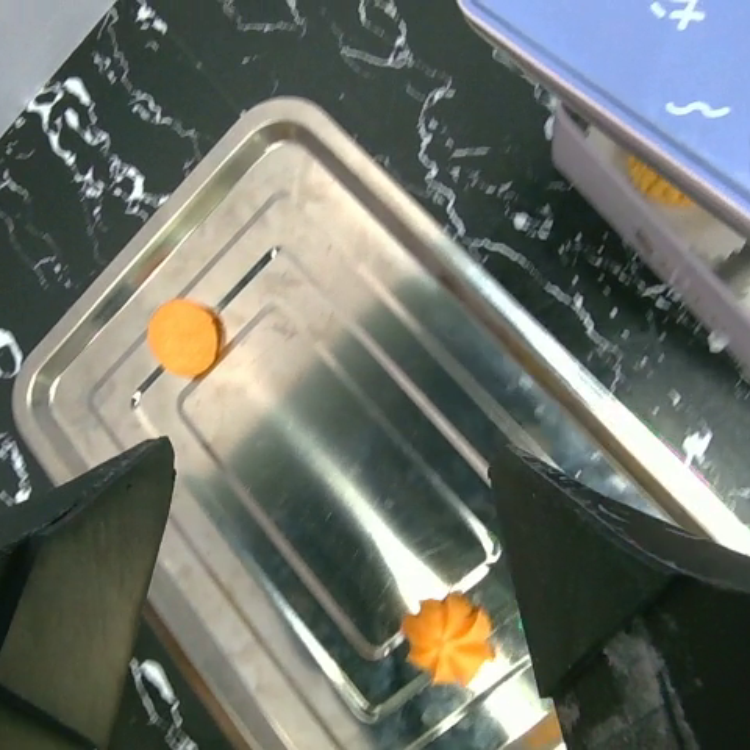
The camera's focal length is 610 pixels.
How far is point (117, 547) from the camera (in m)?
0.114
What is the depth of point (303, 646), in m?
0.320
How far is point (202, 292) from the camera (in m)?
0.350
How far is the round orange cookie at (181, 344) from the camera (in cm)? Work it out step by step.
Physical size ~ 4.2 cm
Opposite edges: (170, 372), (198, 304)
Size in pixels = sqrt((198 - 170)**2 + (372 - 304)**2) = 74 px
Depth = focal length * physical size / size in pixels = 610 * 4.2 / 74 = 34.6 cm
